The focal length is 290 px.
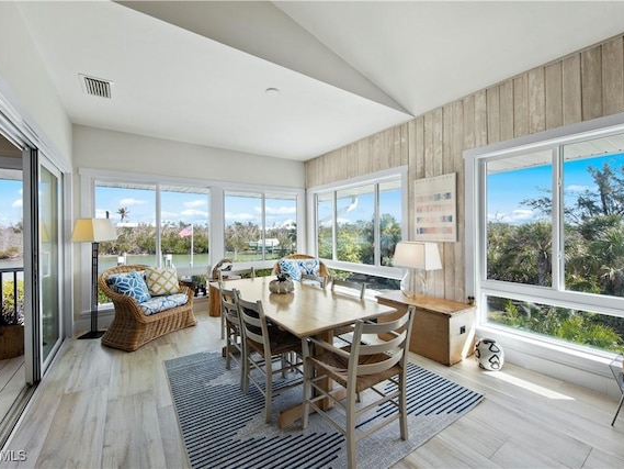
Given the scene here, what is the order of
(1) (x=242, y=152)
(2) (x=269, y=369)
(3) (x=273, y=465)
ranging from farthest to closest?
(1) (x=242, y=152)
(2) (x=269, y=369)
(3) (x=273, y=465)

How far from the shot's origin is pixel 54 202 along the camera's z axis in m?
3.09

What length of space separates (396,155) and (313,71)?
1.77 meters

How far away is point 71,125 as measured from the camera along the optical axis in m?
3.58

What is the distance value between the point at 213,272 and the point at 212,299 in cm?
48

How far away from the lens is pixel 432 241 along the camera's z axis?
346cm

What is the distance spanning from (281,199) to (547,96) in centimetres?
405

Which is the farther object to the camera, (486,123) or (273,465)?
(486,123)

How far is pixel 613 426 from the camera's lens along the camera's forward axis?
1954mm

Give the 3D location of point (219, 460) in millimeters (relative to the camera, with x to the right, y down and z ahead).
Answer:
(-523, 1277, 1598)

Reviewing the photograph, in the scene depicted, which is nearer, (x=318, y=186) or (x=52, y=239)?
(x=52, y=239)

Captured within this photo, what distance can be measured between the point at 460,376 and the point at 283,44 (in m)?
3.32

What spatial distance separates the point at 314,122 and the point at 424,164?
1.49 meters

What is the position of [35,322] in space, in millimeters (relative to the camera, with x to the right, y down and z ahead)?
(-2261, 717, 2254)

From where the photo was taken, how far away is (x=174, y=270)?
392cm

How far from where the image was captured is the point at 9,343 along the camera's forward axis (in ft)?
8.71

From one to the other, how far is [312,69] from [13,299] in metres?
4.00

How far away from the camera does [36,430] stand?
1.78 m

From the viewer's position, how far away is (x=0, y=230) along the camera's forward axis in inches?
113

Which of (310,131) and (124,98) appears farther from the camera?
(310,131)

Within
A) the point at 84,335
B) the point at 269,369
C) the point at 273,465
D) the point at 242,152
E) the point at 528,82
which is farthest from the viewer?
the point at 242,152

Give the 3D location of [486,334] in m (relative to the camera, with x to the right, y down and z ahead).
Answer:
(1.79, 1.03, 3.02)

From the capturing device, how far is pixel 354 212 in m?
4.90
